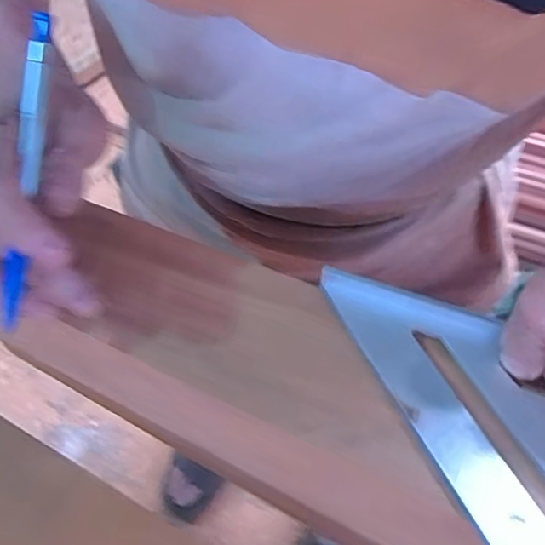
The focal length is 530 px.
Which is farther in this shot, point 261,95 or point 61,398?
point 61,398

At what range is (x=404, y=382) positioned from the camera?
25.1 cm

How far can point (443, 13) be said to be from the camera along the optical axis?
22.8cm

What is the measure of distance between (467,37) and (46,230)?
0.205m

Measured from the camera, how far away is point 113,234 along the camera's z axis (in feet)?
0.940

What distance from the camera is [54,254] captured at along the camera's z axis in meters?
0.217

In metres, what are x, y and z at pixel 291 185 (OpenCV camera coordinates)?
(0.011, -0.053, 0.314)

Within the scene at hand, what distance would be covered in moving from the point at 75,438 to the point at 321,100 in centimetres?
105.0

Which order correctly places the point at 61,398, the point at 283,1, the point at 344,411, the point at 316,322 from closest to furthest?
the point at 283,1 → the point at 344,411 → the point at 316,322 → the point at 61,398

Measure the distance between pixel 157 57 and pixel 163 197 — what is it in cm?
18.3

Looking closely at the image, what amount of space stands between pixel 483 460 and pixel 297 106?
0.177m

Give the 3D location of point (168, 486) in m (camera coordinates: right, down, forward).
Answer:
(-0.203, 0.400, 1.046)

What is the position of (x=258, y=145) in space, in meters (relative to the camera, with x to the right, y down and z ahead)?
(-0.008, -0.072, 0.293)

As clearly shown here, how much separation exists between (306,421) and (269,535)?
87.0cm

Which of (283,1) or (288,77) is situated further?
(288,77)

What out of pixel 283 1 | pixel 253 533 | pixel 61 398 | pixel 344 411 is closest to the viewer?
pixel 283 1

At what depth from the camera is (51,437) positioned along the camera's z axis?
112.1 cm

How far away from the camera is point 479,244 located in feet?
1.501

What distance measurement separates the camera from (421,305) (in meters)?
0.270

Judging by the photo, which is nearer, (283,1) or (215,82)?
(283,1)

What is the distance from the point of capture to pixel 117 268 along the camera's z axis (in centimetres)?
27.2

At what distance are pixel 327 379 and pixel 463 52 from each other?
0.536 ft

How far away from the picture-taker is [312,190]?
315 mm
